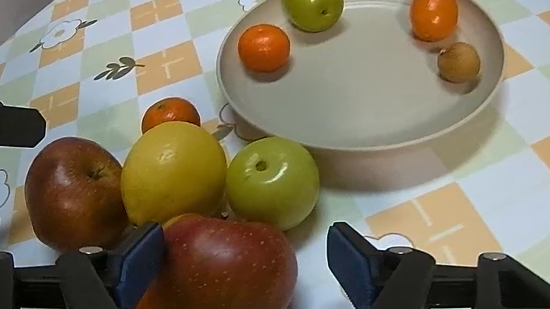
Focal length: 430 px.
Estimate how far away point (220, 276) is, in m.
0.152
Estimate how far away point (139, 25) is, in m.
0.423
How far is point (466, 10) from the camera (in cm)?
28.0
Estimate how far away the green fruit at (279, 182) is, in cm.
20.8
